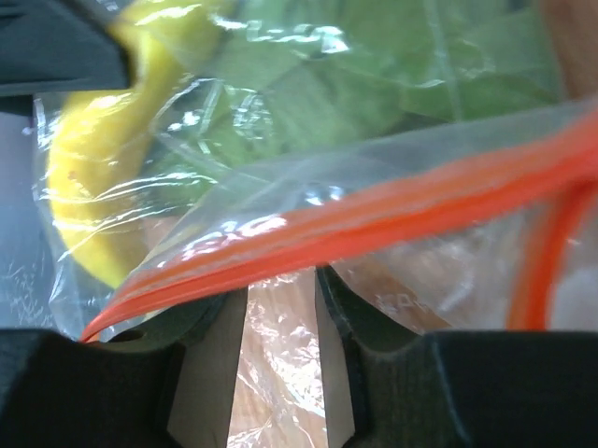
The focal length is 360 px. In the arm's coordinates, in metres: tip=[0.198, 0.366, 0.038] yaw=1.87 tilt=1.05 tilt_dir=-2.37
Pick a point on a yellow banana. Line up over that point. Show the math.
Yellow banana: at (103, 139)
Going straight down, the gripper lands at: (316, 264)
Error right in the picture ≈ -0.037 m
Error up in the picture ≈ 0.048 m
Picture right, in the arm's axes = (cos(yaw), sin(yaw)) = (cos(1.87), sin(1.87)) = (-0.295, 0.956)
Picture up, in the arm's axes = (-sin(yaw), cos(yaw)) = (-0.956, -0.295)
Move = error right × picture right + error up × picture up = -0.037 × (-0.295, 0.956) + 0.048 × (-0.956, -0.295) = (-0.035, -0.050) m
Target = tip + move = (0.198, 0.366) + (-0.035, -0.050) = (0.163, 0.316) m
Distance to move = √((-0.035)² + (-0.050)²) = 0.061 m
Lined up before the move (within 0.02 m)? 0.061 ≥ 0.02, so no
